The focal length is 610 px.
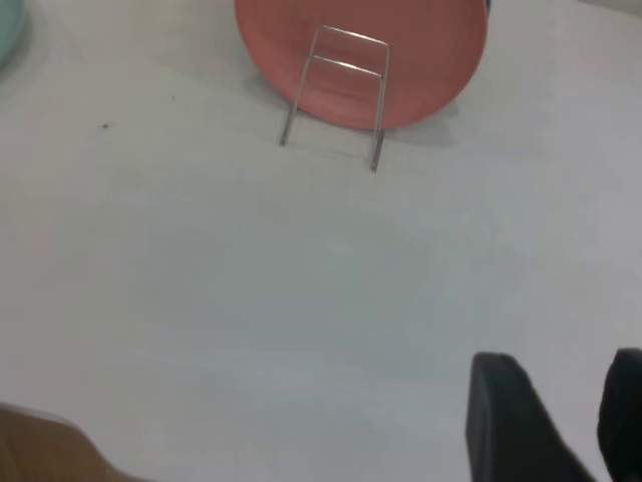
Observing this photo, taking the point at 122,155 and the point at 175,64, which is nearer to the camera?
the point at 122,155

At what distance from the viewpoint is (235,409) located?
1.384ft

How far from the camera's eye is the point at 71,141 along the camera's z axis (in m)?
0.523

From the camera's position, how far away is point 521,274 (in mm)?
505

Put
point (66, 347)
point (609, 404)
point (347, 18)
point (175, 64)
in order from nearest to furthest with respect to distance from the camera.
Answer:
point (609, 404) → point (66, 347) → point (347, 18) → point (175, 64)

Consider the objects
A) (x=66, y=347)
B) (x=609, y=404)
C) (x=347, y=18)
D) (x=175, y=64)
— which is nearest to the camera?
(x=609, y=404)

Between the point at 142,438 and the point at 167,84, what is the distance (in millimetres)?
321

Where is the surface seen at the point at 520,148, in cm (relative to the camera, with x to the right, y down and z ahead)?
(19.2, -9.2, 57.6)

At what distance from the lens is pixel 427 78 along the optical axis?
1.723 feet

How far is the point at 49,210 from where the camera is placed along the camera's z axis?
486 mm

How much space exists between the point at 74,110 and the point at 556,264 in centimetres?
43.4

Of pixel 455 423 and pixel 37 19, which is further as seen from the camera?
pixel 37 19

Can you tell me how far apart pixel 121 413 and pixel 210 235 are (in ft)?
0.495

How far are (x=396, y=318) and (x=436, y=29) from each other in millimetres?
237

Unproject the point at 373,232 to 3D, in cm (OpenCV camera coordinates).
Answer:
(4.8, -1.1, 51.0)

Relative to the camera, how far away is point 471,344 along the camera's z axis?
467 millimetres

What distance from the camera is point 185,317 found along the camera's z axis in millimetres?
452

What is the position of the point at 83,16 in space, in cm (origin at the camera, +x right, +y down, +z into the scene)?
(-22.6, -22.4, 60.1)

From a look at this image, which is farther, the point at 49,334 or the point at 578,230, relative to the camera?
the point at 578,230

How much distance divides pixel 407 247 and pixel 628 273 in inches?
7.38

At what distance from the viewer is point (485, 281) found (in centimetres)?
49.7

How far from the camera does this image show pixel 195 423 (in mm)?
415

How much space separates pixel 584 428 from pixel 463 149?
0.260m
